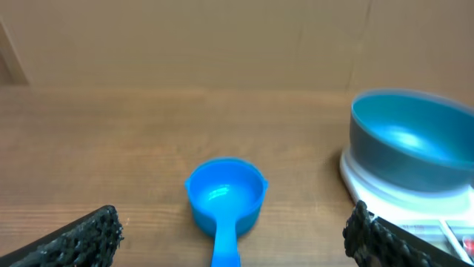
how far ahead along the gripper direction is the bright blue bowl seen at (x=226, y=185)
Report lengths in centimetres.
18.5 centimetres
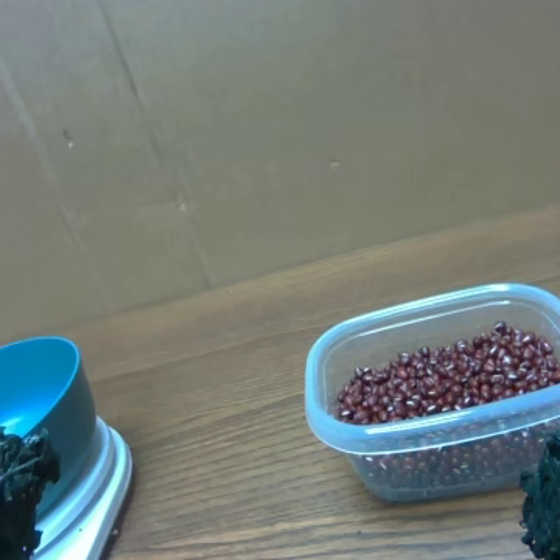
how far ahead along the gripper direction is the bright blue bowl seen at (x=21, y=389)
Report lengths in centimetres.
25.9 centimetres
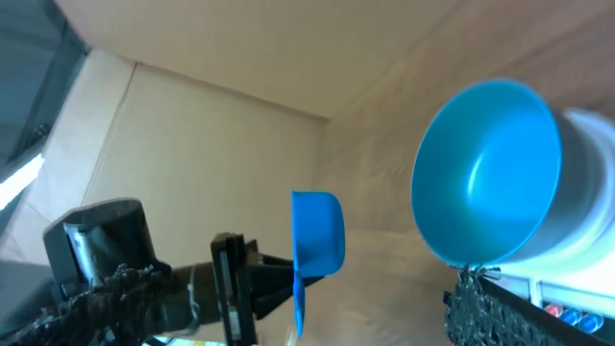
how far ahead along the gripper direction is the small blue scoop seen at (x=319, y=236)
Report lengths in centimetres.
16.1 centimetres
